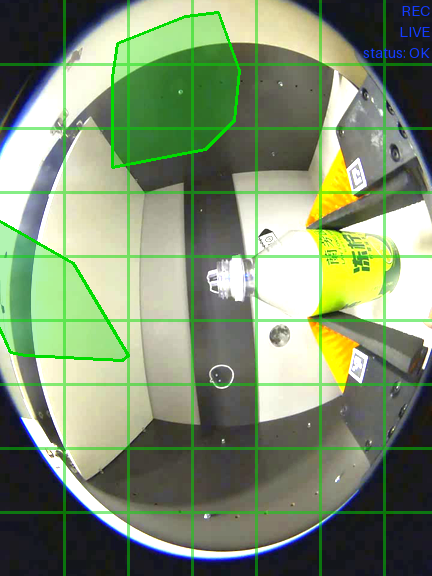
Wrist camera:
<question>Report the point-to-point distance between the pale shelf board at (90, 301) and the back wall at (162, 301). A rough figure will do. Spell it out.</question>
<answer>one hundred fifty-two millimetres</answer>
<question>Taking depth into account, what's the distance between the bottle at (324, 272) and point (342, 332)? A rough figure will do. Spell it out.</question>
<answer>thirty-nine millimetres</answer>
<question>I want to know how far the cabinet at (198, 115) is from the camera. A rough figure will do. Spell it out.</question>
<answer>two hundred three millimetres</answer>
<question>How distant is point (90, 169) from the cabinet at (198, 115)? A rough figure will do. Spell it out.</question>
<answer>two hundred six millimetres</answer>
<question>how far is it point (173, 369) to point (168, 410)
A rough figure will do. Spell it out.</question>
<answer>ninety-one millimetres</answer>
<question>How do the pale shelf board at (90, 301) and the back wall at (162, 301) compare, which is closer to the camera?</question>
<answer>the pale shelf board</answer>
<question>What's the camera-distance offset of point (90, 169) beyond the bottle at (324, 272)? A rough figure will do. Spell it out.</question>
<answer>ninety-one millimetres</answer>
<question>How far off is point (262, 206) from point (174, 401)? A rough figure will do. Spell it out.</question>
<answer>four hundred seventeen millimetres</answer>
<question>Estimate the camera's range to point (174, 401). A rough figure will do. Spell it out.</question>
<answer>three hundred six millimetres</answer>
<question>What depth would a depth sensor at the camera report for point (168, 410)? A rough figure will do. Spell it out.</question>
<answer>three hundred five millimetres</answer>
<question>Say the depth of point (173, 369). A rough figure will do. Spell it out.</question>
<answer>three hundred fifteen millimetres</answer>
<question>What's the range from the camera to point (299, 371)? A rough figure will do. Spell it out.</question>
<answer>two hundred eighty-six millimetres</answer>
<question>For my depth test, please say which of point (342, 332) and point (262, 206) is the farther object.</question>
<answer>point (262, 206)</answer>
